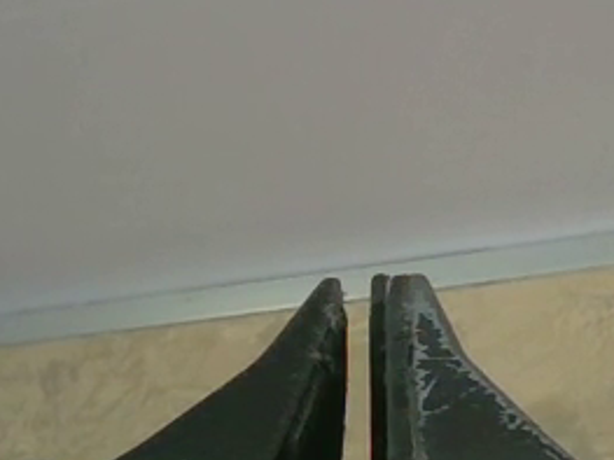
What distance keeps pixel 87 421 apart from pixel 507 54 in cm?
30.4

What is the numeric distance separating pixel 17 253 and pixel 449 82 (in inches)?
10.69

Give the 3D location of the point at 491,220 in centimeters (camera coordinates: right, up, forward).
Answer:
(10.6, 0.6, 56.7)

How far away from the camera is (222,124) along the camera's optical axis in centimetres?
50.8

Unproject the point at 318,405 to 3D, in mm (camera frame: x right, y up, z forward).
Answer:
(2, -17, 99)

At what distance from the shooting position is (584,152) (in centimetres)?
52.0

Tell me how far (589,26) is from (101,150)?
251 millimetres

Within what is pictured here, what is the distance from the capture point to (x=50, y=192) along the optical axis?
0.55m

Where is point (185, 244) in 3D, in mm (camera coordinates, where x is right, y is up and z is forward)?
(-67, -7, 588)

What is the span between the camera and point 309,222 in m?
0.57

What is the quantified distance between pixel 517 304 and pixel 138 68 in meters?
0.24

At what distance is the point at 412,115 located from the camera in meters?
0.50

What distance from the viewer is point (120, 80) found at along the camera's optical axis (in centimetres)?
48.3

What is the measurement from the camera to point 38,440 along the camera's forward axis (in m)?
0.58

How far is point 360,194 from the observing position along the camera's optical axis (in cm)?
55.0

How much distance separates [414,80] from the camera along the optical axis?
479 mm
